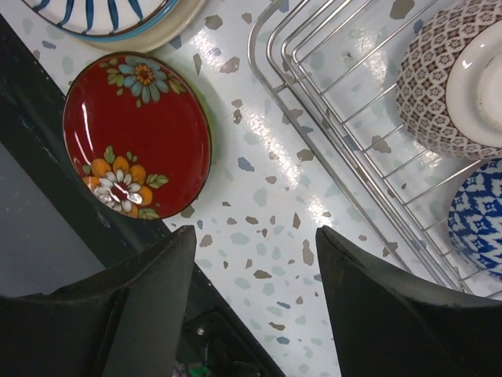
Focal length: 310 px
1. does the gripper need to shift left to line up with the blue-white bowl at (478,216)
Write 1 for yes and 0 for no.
0
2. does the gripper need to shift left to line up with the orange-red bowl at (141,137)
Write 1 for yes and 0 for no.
1
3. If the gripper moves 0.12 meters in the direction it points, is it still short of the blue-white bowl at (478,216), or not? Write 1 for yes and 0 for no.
0
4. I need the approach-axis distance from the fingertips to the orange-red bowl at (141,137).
6.1 inches
